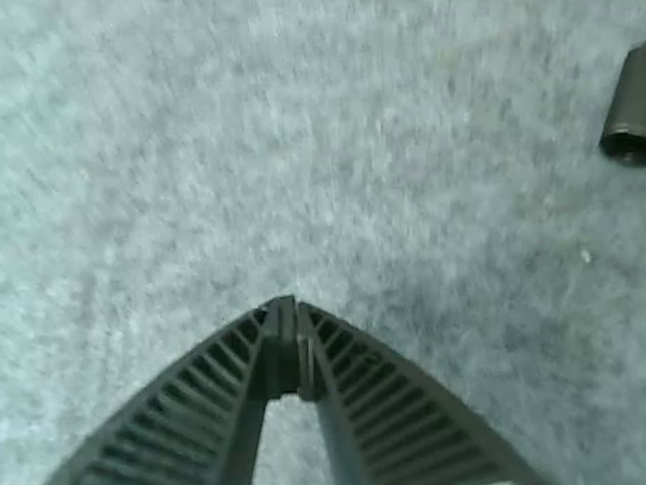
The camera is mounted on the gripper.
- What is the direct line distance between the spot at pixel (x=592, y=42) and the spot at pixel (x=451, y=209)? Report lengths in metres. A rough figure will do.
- 0.08m or so.
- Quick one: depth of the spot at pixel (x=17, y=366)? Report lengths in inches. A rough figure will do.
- Close to 8in.
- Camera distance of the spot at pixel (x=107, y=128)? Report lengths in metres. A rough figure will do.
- Looks like 0.22m.
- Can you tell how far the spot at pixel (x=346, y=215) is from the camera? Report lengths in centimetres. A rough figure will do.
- I'd say 20cm.
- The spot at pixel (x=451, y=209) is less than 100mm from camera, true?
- nope
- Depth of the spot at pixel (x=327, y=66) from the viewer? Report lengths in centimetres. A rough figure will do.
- 22cm.
